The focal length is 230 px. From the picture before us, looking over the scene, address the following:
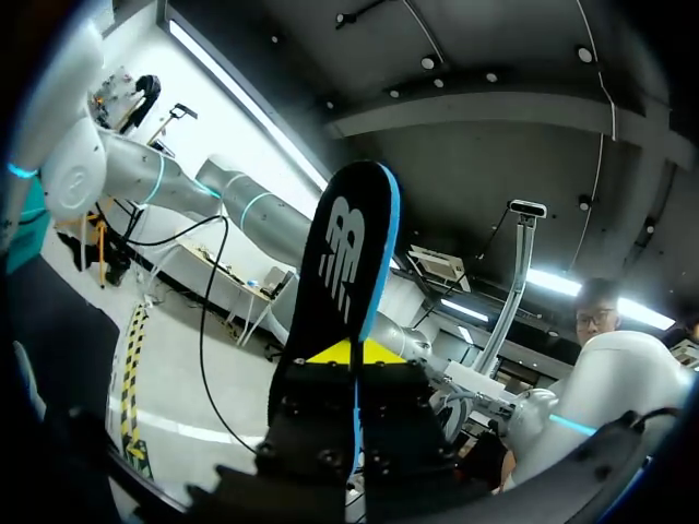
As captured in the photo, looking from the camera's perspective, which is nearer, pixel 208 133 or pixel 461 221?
pixel 208 133

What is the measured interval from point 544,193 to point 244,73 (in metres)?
3.85

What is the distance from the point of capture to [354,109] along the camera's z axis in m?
2.30

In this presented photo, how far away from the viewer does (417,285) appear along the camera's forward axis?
510.1cm

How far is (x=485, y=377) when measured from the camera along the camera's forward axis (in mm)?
476

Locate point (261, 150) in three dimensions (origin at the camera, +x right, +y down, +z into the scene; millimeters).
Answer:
(-1276, -1472, 2743)

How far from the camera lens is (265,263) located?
126.74 inches

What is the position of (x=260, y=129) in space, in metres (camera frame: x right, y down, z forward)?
(-1.301, -1.770, 2.647)

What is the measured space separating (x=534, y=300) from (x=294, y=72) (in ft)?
17.83

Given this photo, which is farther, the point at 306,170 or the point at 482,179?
the point at 306,170

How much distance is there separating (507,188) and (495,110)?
1.29m

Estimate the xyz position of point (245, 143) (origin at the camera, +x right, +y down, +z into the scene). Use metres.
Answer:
(-1.464, -1.522, 2.569)

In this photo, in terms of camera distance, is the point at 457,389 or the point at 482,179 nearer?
the point at 457,389

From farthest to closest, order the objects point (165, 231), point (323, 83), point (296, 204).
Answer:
point (296, 204)
point (323, 83)
point (165, 231)

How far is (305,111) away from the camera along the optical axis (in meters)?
2.59

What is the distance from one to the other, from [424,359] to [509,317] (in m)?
0.29

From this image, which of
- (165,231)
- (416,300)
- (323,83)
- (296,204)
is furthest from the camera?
(416,300)

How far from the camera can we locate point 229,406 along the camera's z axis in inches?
53.11

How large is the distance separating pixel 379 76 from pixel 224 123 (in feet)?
6.62

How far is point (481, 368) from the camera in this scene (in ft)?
1.70

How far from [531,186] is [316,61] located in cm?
295.7

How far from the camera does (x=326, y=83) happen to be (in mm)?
2310

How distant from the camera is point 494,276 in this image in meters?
3.87
